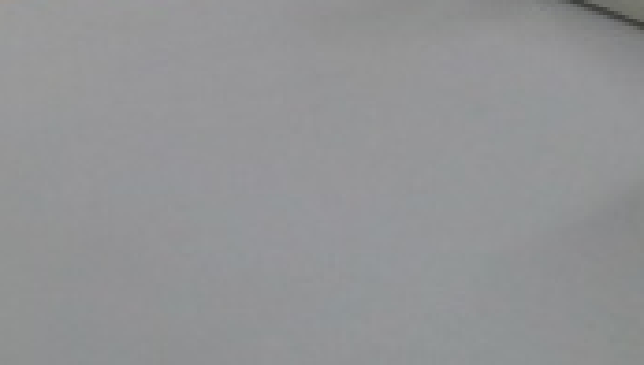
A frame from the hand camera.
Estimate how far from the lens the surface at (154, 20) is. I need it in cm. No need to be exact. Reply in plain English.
Measured from the camera, the surface at (154, 20) is 40 centimeters away.
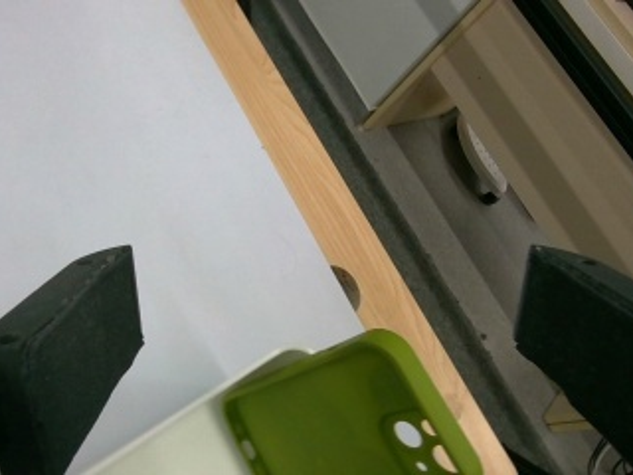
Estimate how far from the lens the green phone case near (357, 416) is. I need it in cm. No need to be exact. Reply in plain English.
Measured from the camera, the green phone case near (357, 416) is 20 centimeters away.
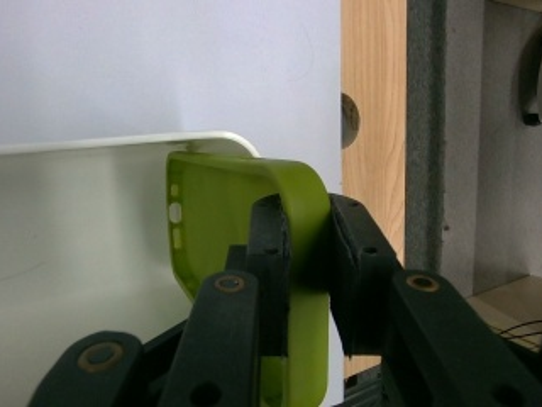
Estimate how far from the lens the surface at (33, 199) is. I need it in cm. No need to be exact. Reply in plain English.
Measured from the camera, the surface at (33, 199) is 20 centimeters away.
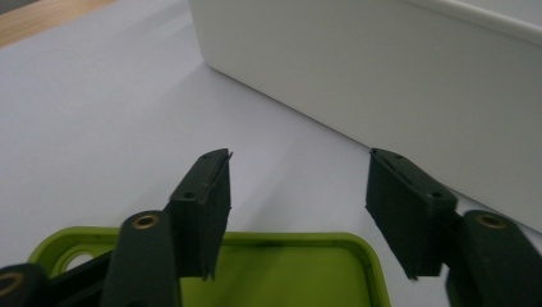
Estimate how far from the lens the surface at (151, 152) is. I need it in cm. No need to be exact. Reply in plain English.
Measured from the camera, the surface at (151, 152) is 17 centimeters away.
